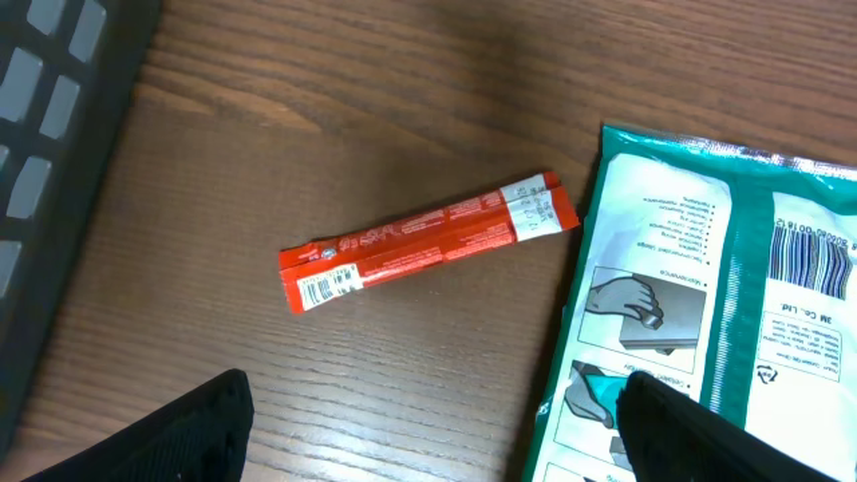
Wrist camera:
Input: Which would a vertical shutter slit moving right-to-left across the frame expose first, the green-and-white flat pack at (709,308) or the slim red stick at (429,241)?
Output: The green-and-white flat pack
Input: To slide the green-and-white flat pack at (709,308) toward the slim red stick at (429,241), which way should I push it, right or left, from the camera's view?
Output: Left
